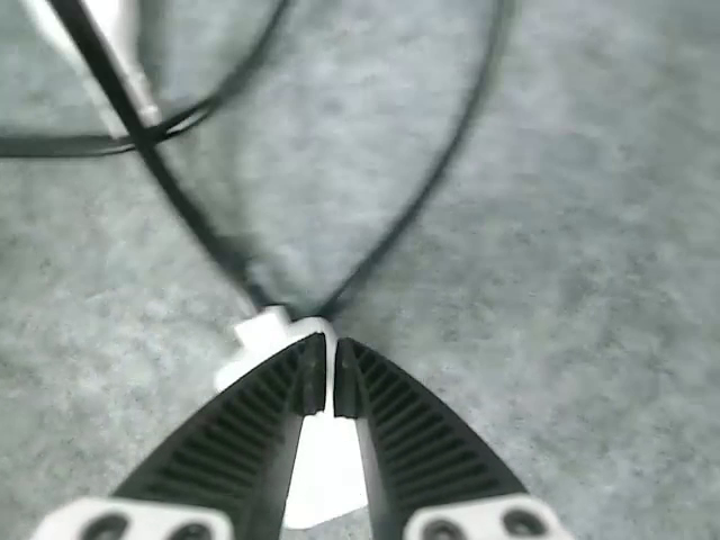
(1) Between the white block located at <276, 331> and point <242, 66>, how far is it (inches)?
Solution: Roughly 2.7 in.
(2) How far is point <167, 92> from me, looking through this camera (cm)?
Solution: Around 12.2 cm.
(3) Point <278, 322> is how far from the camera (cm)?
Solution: Roughly 13.9 cm from the viewpoint.
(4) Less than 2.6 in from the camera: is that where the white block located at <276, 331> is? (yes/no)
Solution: no
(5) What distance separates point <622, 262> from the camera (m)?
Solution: I'd estimate 0.135 m.
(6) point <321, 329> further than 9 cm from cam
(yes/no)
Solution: yes
